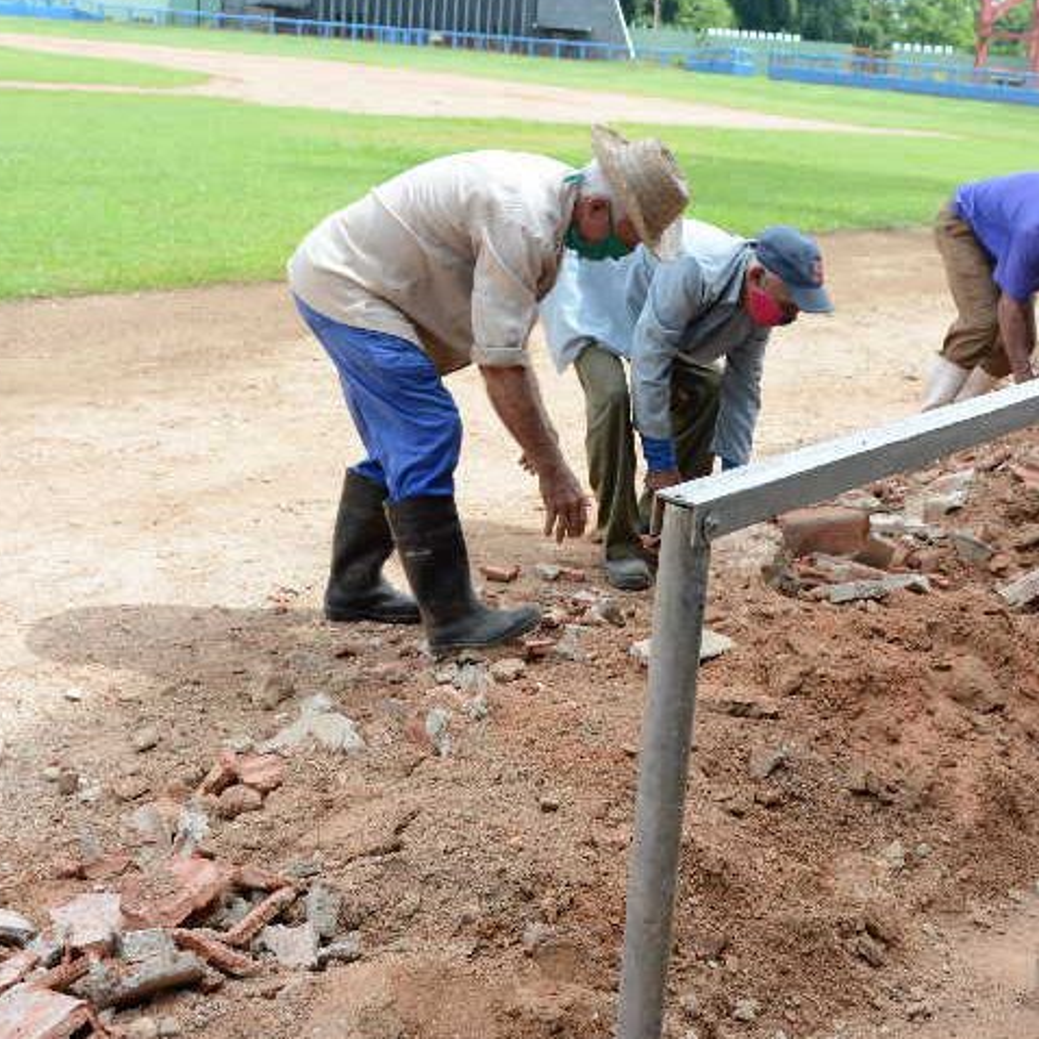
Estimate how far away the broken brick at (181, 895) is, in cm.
316.2
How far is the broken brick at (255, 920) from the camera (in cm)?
312.3
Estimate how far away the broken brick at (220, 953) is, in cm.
301.0
